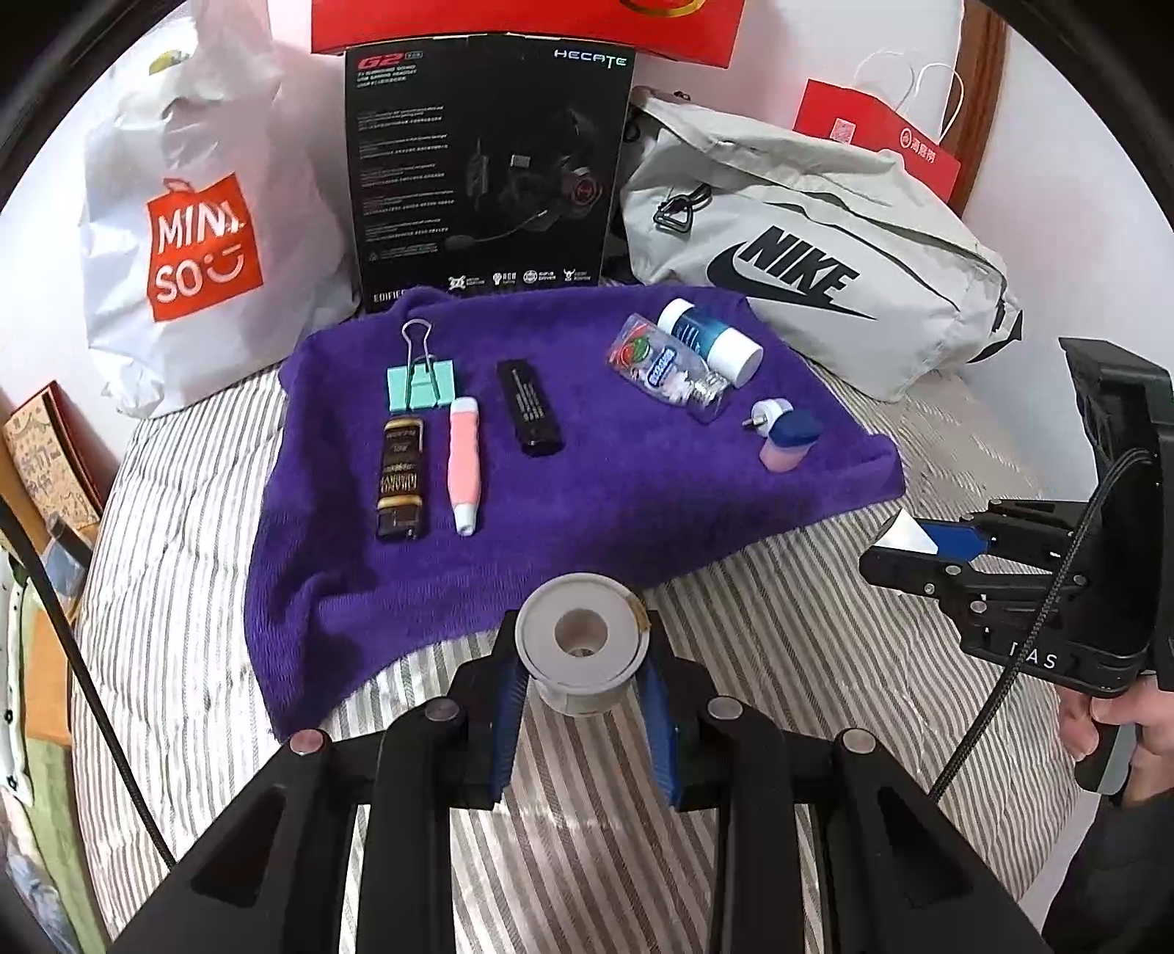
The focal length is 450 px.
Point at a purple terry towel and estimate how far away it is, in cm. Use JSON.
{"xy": [650, 494], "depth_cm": 23.7}
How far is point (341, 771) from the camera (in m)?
0.063
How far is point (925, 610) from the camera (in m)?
0.214
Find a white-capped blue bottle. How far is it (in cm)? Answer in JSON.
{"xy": [723, 346], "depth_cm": 28.3}
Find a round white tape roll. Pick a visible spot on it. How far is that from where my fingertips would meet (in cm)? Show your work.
Where the fingertips would meet: at (579, 627), depth ≈ 13.1 cm
Round white tape roll: at (580, 630), depth ≈ 10.4 cm
Forward = object depth - fingertip depth = 10.4 - 13.1 = -2.7 cm
Right of the fingertips ≈ 0.0 cm
Down from the fingertips ≈ -0.6 cm
Distance = √(forward² + right² + down²) = √((-2.7)² + 0.0² + (-0.6)²) = 2.8 cm
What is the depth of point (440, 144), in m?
0.230
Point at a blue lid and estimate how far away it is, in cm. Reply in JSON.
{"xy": [797, 428], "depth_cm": 23.5}
